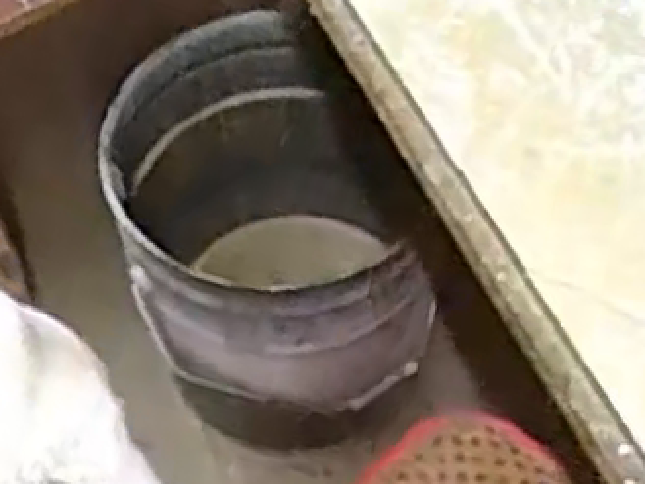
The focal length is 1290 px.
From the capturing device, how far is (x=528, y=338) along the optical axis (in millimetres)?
580

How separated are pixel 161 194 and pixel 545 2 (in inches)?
29.73

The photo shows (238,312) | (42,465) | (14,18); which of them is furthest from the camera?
(238,312)

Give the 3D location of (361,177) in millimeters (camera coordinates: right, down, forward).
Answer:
(39, -65, 1297)

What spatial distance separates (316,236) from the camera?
1371 millimetres

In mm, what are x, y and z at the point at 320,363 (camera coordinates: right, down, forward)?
(-2, 112, 1200)

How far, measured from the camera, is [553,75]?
0.634 metres

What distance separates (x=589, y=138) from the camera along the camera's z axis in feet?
2.025

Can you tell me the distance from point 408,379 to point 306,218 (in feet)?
0.676

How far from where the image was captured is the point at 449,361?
51.17 inches

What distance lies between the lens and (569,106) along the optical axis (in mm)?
625

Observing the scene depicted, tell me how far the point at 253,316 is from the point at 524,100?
47.4 cm

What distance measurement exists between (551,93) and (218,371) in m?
0.580

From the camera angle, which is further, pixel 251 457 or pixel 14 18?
pixel 251 457

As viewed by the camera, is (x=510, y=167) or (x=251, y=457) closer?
(x=510, y=167)

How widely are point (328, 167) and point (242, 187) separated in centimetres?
9.8

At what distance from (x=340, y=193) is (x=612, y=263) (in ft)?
2.436

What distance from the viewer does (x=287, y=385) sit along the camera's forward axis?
3.798 ft

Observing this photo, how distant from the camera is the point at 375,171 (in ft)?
4.229

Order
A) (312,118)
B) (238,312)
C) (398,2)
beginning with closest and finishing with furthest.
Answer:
(398,2)
(238,312)
(312,118)

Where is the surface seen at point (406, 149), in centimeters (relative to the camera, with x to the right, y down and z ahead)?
(4.2, -4.6, 64.5)

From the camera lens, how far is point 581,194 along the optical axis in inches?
23.90

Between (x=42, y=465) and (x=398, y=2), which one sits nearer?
(x=42, y=465)
